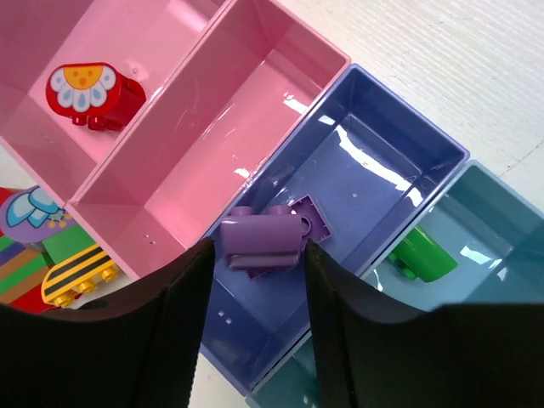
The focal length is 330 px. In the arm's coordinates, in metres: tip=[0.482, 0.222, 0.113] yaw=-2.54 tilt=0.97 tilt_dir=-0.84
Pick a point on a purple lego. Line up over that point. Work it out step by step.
Purple lego: at (262, 236)
Where the gripper would land: (258, 245)
Gap right in the picture ≈ 0.002 m
Gap up in the picture ≈ 0.005 m
Picture right, in the arm's axes = (cos(yaw), sin(yaw)) = (cos(-2.54), sin(-2.54)) = (-0.824, -0.566)
Picture up, in the arm's axes = (-sin(yaw), cos(yaw)) = (0.566, -0.824)
Move = gap right × picture right + gap up × picture up = 0.002 × (-0.824, -0.566) + 0.005 × (0.566, -0.824) = (0.001, -0.005) m
New position = tip + move = (0.482, 0.222) + (0.001, -0.005) = (0.483, 0.217) m
Distance to move = √(0.001² + (-0.005)²) = 0.005 m
Lined up to begin with (within 0.02 m)? 0.005 < 0.02, so yes
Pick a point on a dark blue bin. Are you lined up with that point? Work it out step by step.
Dark blue bin: at (382, 162)
Where the gripper would land: (258, 245)
Gap right in the picture ≈ 0.067 m
Gap up in the picture ≈ 0.055 m
Picture right, in the arm's axes = (cos(yaw), sin(yaw)) = (cos(-2.54), sin(-2.54)) = (-0.824, -0.566)
Picture up, in the arm's axes = (-sin(yaw), cos(yaw)) = (0.566, -0.824)
Move = gap right × picture right + gap up × picture up = 0.067 × (-0.824, -0.566) + 0.055 × (0.566, -0.824) = (-0.024, -0.083) m
New position = tip + move = (0.482, 0.222) + (-0.024, -0.083) = (0.458, 0.139) m
Distance to move = √((-0.024)² + (-0.083)²) = 0.086 m
Lined up (within 0.02 m)? 0.086 ≥ 0.02, so no
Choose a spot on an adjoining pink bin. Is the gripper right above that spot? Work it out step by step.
Adjoining pink bin: at (212, 127)
Where the gripper would land: (258, 245)
Gap right in the picture ≈ -0.057 m
Gap up in the picture ≈ 0.085 m
Picture right, in the arm's axes = (cos(yaw), sin(yaw)) = (cos(-2.54), sin(-2.54)) = (-0.824, -0.566)
Picture up, in the arm's axes = (-sin(yaw), cos(yaw)) = (0.566, -0.824)
Move = gap right × picture right + gap up × picture up = -0.057 × (-0.824, -0.566) + 0.085 × (0.566, -0.824) = (0.095, -0.038) m
New position = tip + move = (0.482, 0.222) + (0.095, -0.038) = (0.577, 0.184) m
Distance to move = √(0.095² + (-0.038)²) = 0.102 m
Lined up (within 0.02 m)? 0.102 ≥ 0.02, so no
